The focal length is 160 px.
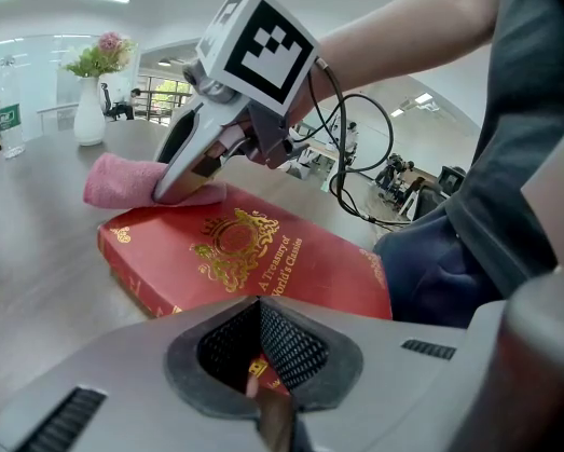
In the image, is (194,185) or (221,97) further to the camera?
(194,185)

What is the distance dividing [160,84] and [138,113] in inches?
43.52

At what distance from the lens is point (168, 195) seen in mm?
126

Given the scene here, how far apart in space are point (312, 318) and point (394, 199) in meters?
5.910

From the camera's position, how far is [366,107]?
3956 mm

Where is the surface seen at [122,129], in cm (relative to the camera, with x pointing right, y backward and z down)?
(-63.9, -40.7, -38.8)

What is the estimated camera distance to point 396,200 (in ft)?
15.266

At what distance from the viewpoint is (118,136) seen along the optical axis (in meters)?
0.348

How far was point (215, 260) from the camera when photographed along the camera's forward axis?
123mm

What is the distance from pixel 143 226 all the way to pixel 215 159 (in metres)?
0.087

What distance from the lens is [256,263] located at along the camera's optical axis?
5.45 inches

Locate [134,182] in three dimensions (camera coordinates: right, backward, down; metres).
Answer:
(-0.128, -0.105, -0.036)

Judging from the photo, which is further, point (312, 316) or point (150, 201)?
point (150, 201)

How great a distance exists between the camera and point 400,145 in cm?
432.1

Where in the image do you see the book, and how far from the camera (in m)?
[274, 258], 0.151 m

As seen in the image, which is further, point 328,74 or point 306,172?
point 306,172

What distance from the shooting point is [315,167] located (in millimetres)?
3829

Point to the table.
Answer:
(5, 263)

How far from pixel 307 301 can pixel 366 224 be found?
0.360m
